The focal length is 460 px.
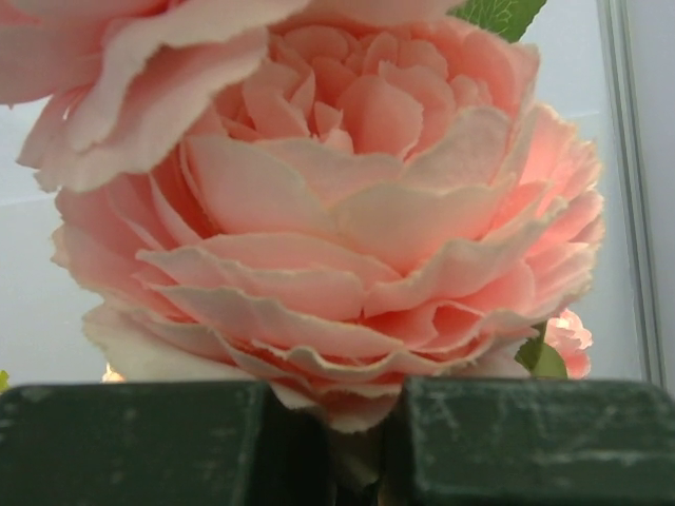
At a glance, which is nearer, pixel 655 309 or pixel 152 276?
pixel 152 276

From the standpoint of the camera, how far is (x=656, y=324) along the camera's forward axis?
82.5cm

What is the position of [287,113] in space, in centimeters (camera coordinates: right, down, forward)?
(-0.8, -2.4, 7.9)

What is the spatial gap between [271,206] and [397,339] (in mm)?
29

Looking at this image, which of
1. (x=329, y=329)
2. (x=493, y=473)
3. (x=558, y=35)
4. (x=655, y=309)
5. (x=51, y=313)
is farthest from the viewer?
(x=655, y=309)

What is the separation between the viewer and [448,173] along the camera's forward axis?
0.237 feet

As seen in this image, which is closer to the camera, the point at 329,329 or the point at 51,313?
the point at 329,329

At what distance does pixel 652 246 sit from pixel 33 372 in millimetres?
973

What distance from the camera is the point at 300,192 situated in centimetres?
7.0

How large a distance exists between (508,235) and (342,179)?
0.028m

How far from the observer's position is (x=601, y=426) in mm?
31

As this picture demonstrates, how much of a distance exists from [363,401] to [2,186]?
0.569 metres

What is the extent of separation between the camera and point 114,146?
0.219 ft

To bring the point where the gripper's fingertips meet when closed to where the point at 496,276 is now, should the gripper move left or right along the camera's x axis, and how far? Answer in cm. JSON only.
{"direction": "right", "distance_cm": 2.2}

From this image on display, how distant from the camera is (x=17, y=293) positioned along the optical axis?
510mm

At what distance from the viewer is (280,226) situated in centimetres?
7.3

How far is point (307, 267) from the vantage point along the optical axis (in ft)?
0.230

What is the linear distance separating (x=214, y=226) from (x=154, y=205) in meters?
0.011

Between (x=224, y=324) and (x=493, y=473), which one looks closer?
(x=493, y=473)

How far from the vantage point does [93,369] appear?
0.539 metres

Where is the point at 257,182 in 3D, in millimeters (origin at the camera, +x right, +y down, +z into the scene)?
(-12, -11, 70)

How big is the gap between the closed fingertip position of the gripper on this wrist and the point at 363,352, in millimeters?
78

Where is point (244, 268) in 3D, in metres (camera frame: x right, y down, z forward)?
(-0.014, 0.002, 0.070)

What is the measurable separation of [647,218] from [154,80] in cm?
94.5

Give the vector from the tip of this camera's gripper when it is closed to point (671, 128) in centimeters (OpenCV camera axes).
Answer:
(55.4, -22.8, 57.5)

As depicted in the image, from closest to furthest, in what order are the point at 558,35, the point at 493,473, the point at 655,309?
the point at 493,473, the point at 558,35, the point at 655,309

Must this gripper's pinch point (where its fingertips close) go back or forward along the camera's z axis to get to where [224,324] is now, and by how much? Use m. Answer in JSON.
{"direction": "back", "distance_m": 0.077}
